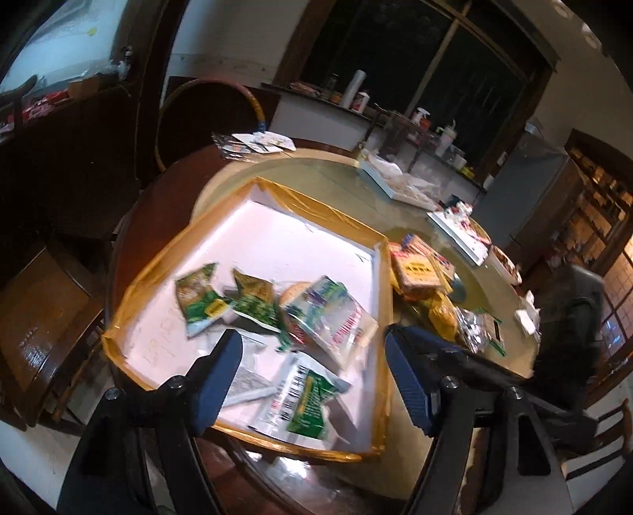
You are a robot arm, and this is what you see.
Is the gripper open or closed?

The gripper is open, with a wide gap between its jaws.

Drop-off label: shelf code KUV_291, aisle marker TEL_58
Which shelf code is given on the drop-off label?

The shelf code is KUV_291.

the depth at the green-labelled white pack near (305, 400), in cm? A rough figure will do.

Approximately 17 centimetres

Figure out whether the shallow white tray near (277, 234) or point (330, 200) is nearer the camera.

The shallow white tray near (277, 234)

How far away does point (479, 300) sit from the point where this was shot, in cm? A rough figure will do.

Approximately 46 centimetres

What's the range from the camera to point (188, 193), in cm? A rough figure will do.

Approximately 37 centimetres

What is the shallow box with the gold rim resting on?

The round table

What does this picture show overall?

A robot gripper's two dark jaws with blue pads reach toward a round table holding a gold-edged shallow box of small packets, with more packaged items around it in a room with dark windows.

